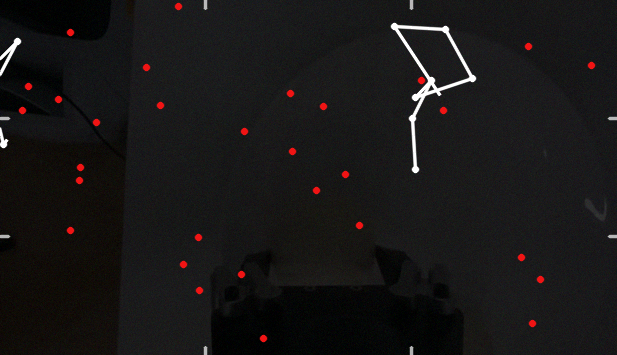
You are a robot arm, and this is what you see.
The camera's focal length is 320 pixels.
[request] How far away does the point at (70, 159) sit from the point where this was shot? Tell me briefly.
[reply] 0.923 meters or so.
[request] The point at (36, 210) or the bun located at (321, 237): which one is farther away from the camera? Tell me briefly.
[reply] The point at (36, 210) is further.
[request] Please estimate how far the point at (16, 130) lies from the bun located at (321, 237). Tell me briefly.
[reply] About 0.849 meters, straight-line.
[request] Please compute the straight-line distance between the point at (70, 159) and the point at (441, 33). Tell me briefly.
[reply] Around 1.060 meters.
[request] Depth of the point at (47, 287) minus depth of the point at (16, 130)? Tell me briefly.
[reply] My estimate is 0.209 meters.
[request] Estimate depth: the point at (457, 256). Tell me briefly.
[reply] Maybe 0.266 meters.
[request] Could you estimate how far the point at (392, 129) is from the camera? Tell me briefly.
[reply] Maybe 0.249 meters.
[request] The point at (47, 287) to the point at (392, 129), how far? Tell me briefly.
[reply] Close to 1.139 meters.
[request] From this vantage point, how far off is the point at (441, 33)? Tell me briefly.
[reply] About 0.228 meters.
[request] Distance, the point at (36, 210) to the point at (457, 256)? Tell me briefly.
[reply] My estimate is 1.128 meters.
